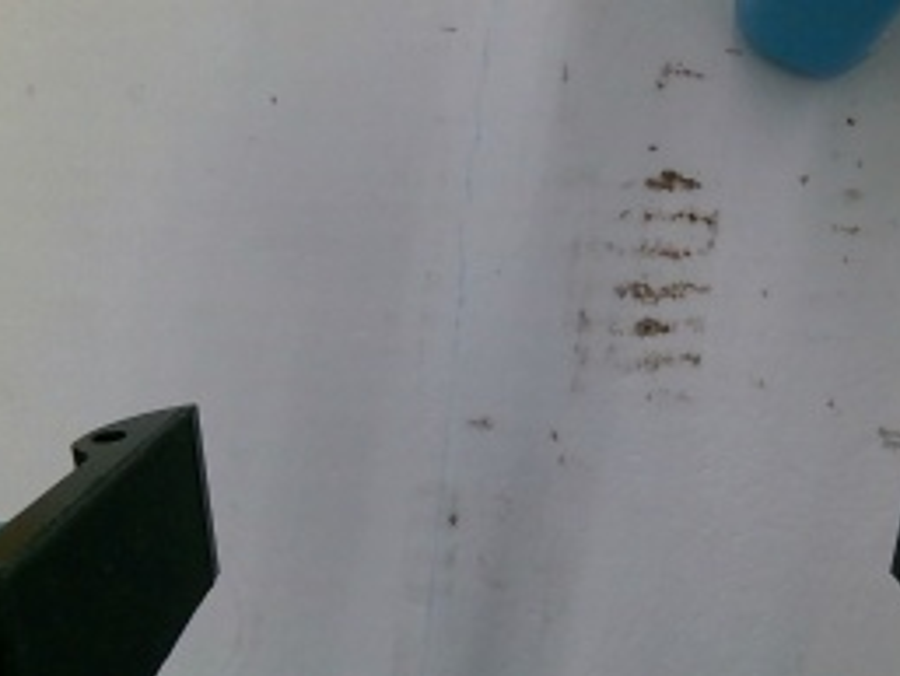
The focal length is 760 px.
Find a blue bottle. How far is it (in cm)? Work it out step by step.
Position in the image: (814, 36)
Opposite edges: (747, 38), (880, 38)
Size in pixels = 880 - 747 = 133 px
Real size ≈ 3.6 cm
Distance = focal length * real size / size in pixels = 760 * 3.6 / 133 = 20.6 cm
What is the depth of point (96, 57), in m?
0.25
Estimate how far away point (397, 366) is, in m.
0.24
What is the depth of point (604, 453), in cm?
23.6
